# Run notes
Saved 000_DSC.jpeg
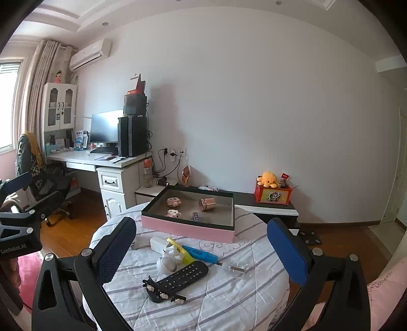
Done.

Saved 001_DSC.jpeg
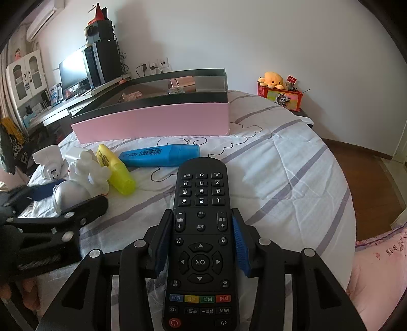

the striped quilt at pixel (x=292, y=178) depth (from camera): 133 millimeters
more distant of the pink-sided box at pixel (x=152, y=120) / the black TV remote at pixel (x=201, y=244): the pink-sided box
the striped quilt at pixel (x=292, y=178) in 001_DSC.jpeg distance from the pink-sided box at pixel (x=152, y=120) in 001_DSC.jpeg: 180 millimeters
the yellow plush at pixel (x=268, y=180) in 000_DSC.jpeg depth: 1256 millimeters
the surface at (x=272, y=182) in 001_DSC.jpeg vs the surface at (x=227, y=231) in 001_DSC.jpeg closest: the surface at (x=227, y=231) in 001_DSC.jpeg
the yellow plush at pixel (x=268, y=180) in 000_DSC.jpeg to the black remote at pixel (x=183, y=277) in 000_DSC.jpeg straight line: 1172 millimeters
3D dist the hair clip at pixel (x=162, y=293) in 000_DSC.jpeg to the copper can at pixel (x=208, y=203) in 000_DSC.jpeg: 356 millimeters
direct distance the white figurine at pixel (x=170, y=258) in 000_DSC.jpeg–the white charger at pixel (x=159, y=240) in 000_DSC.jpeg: 64 millimeters
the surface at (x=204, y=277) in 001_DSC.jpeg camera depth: 76 millimeters
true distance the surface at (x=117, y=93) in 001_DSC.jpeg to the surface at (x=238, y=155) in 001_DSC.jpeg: 351 millimeters
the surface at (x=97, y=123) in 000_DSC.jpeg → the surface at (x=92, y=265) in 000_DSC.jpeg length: 1890 millimeters
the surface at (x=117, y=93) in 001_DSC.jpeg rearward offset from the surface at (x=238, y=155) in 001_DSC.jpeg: 157 millimeters
